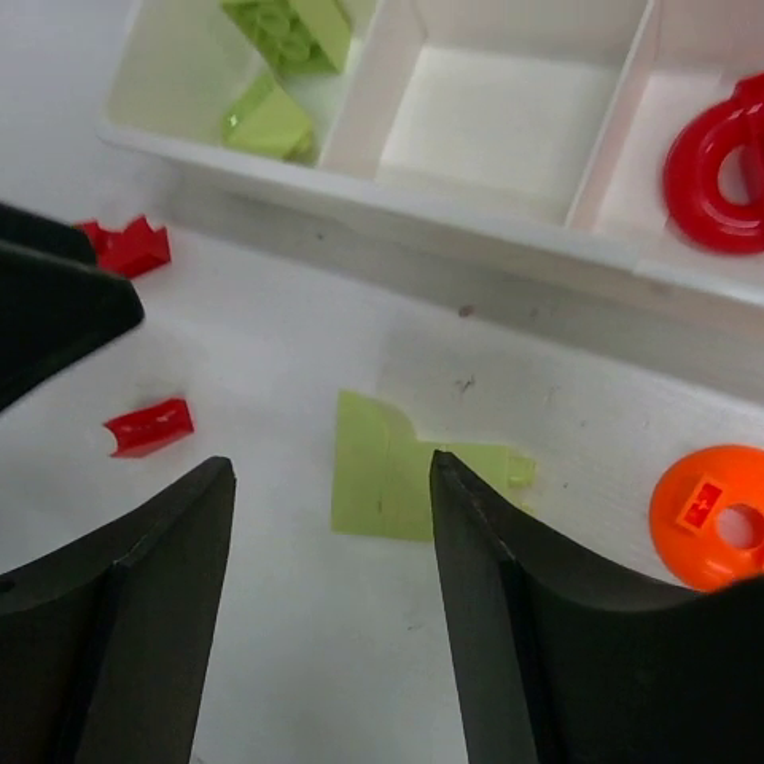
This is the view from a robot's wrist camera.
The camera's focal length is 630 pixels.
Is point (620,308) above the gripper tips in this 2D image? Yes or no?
Yes.

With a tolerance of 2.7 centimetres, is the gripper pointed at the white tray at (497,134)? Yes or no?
no

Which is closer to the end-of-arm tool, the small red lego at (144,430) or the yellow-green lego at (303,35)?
The small red lego is nearest.

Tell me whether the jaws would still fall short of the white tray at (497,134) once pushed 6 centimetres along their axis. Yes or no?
yes

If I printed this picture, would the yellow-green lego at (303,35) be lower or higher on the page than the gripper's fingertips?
The yellow-green lego at (303,35) is higher in the picture.

